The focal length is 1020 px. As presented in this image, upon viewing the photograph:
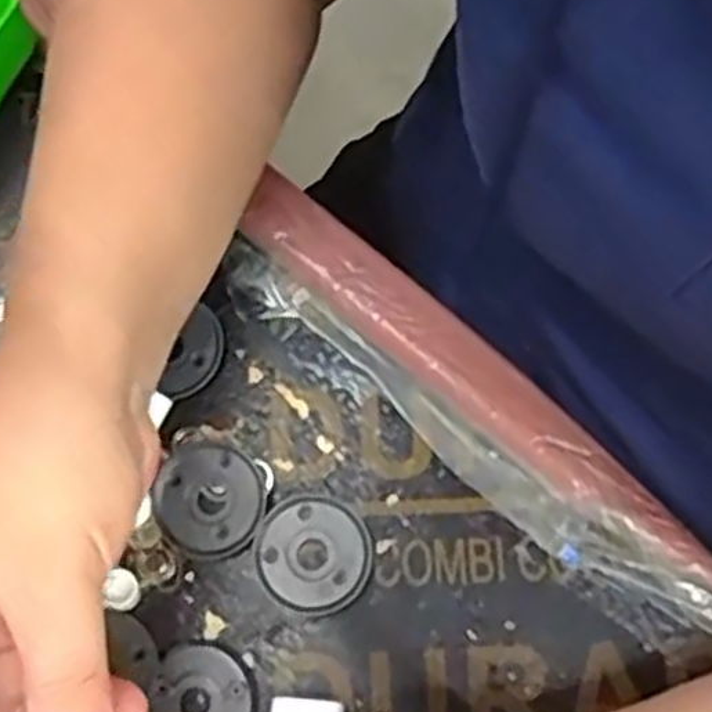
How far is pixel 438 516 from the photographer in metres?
0.388

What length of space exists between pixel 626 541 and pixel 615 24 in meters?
0.208

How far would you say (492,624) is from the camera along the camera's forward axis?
37.8 cm

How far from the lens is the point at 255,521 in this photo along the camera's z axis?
1.259 feet

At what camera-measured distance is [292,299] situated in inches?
16.11

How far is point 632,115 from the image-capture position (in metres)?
0.245

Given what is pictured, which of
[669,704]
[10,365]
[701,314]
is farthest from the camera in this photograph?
[669,704]

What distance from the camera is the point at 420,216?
47.9cm

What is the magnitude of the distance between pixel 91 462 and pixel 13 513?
0.082ft

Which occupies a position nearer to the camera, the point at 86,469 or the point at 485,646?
the point at 86,469

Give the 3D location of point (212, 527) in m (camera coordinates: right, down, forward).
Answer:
(-0.054, 0.064, 0.382)

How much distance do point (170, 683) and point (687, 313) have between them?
225 mm

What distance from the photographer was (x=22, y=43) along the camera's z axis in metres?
0.424

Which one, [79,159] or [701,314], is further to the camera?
[79,159]

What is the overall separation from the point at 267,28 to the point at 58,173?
0.332 ft

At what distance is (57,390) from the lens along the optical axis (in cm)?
29.2

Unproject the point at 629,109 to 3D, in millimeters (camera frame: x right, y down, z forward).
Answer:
(66, -59, 244)

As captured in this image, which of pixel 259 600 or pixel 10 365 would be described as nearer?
pixel 10 365

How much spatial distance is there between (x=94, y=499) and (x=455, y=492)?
0.152m

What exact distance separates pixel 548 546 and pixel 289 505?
98mm

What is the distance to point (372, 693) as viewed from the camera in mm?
373

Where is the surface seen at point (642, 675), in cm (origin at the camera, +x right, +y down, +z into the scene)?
(10.3, 11.5, 37.2)

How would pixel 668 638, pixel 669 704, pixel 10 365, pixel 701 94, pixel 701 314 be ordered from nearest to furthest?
1. pixel 701 94
2. pixel 701 314
3. pixel 10 365
4. pixel 669 704
5. pixel 668 638
